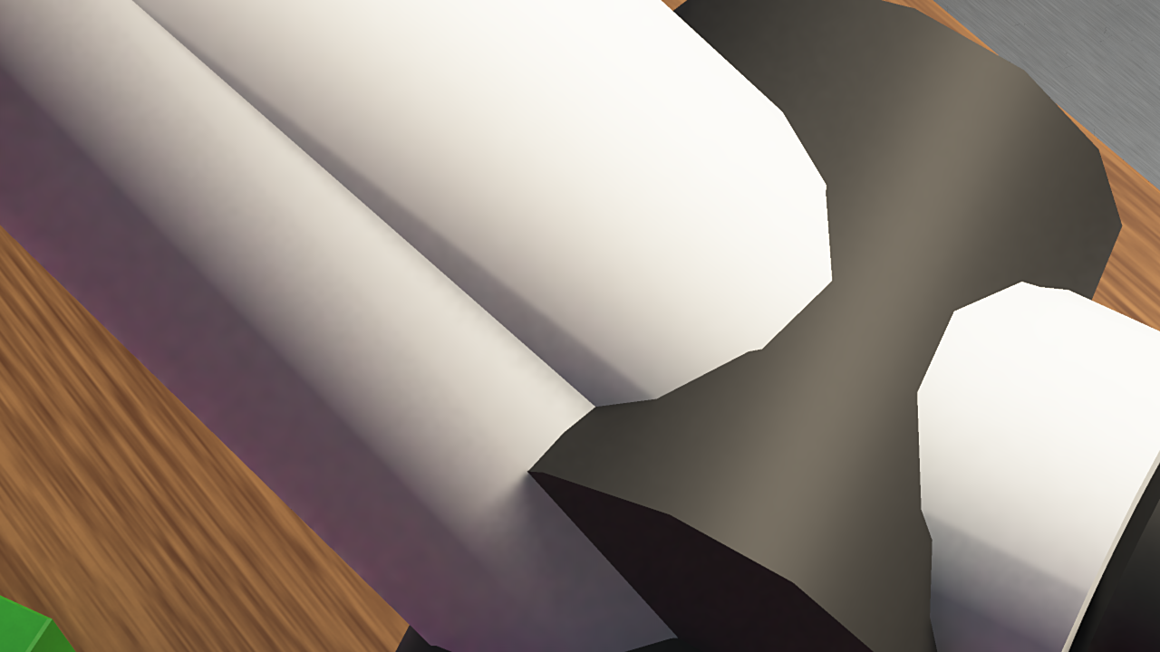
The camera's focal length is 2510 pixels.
Estimate the depth separation of the spot at column 1005, row 186 relative to the spot at column 231, row 58.
(1) 0.086 m
(2) 0.135 m
Answer:
1
I need to know: is the spot at column 706, row 138 over 0.7 m from the camera?
(1) No
(2) Yes
Answer:
1
So which is further, the spot at column 507, row 551 or the spot at column 671, row 0?
(1) the spot at column 507, row 551
(2) the spot at column 671, row 0
Answer:
2
The spot at column 550, row 153 — depth?
(1) 0.772 m
(2) 0.369 m
Answer:
2
